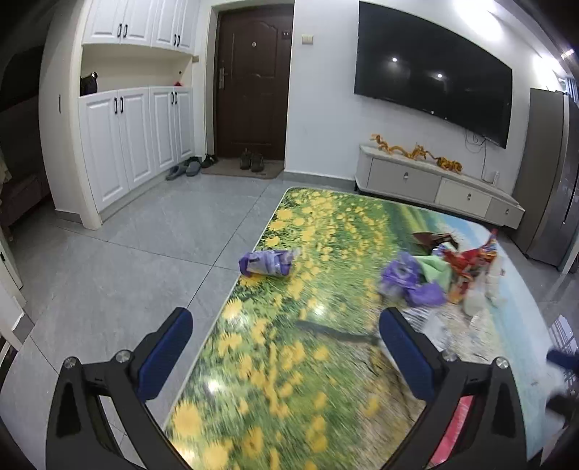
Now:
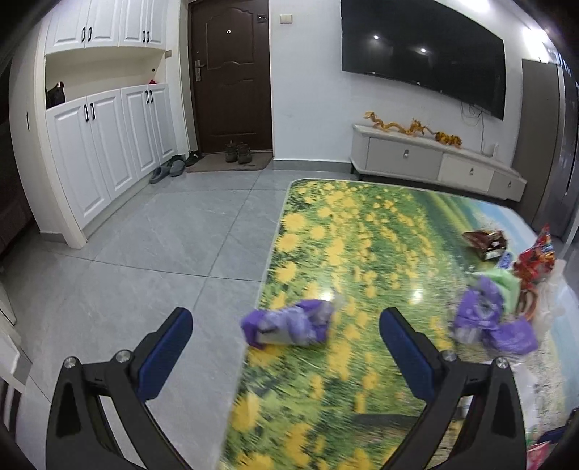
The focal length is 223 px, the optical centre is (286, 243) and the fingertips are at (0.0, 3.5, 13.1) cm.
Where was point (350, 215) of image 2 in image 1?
[326, 214]
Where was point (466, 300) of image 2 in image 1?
[389, 265]
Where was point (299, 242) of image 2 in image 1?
[284, 226]
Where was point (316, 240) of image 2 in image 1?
[296, 226]
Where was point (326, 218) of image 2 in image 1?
[307, 214]
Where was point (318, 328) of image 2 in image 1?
[283, 266]
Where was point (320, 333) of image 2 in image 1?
[284, 269]
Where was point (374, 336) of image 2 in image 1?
[321, 281]
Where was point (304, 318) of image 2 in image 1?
[275, 255]
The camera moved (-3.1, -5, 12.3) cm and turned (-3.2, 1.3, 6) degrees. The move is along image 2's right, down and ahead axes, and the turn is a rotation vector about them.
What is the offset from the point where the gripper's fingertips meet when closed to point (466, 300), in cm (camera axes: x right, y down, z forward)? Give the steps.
In image 1: (389, 265)
Lens distortion: too large to triangulate
Depth ≈ 14.3 cm
Right of the camera ≈ 15.8 cm
Down from the camera ≈ 5.0 cm
Offset = (right, down, depth) - fingertips = (15.8, 5.0, 14.3) - (0.0, 3.5, 13.1) = (15.8, 1.5, 1.2) cm
Would closing now pinch that exact spot? no
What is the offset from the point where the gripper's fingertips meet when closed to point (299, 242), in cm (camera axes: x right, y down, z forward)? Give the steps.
In image 1: (284, 226)
Lens distortion: small
Corrected for the turn = (284, 226) rotated by (3.2, -1.3, -6) degrees = (276, 214)
Parallax in y = 214 - 242 = -28 px
Pixels from centre = 214 - 243 = -29 px
Depth = (focal length * move down - pixels from centre * move ahead) / parallax = (223 * (-5) - (-29) * 12.3) / (-28) = (-1115 - (-356.7)) / (-28) = -758.3 / (-28) = 27.1 cm
Right of the camera = (x - centre x) * depth / focal length = (299 - 286) * 27.1 / 223 = 1.6 cm
Down from the camera = (y - centre y) * depth / focal length = (242 - 243) * 27.1 / 223 = -0.1 cm
Offset = (right, down, depth) - fingertips = (1.6, -0.1, 27.1) - (0.0, 3.5, 13.1) = (1.6, -3.6, 14.0) cm
Would closing now pinch that exact spot? no
